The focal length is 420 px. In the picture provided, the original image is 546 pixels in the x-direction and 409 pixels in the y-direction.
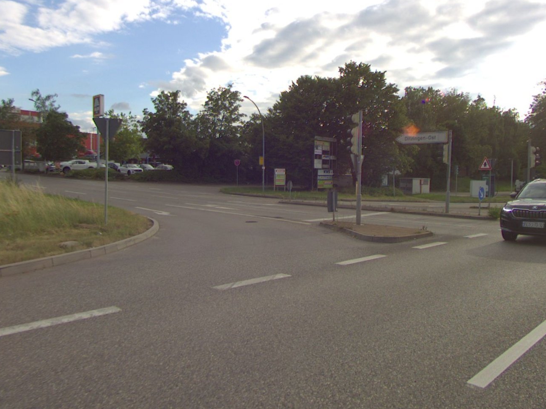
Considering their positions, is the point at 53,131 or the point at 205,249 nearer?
the point at 205,249

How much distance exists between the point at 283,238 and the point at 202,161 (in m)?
42.8

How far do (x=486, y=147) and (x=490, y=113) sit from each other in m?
6.27

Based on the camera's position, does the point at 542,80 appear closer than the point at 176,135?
No

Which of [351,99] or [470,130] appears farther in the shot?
[470,130]

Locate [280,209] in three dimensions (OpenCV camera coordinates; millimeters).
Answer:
(357, 238, 21916)

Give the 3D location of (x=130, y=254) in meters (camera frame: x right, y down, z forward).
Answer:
(-3.02, 1.02, 8.71)

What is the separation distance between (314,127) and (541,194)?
2900cm

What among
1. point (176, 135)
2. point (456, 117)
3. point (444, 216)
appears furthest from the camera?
point (456, 117)

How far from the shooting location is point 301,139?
39.7 meters

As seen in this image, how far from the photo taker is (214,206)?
75.6 ft

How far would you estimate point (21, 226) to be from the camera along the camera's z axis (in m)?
9.96

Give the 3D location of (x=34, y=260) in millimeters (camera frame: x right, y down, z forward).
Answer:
(-4106, 931, 6958)

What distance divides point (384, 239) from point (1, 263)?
8696 mm

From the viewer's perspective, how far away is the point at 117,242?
932 cm

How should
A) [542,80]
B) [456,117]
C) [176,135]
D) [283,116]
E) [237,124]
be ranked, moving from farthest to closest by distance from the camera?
[456,117]
[542,80]
[237,124]
[176,135]
[283,116]

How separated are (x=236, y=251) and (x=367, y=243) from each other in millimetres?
3515

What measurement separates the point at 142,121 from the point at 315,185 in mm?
22839

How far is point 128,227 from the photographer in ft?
39.3

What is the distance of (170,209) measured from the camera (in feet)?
69.0

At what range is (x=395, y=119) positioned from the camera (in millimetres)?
41779

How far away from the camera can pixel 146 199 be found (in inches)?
1056

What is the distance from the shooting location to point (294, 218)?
17.5 m
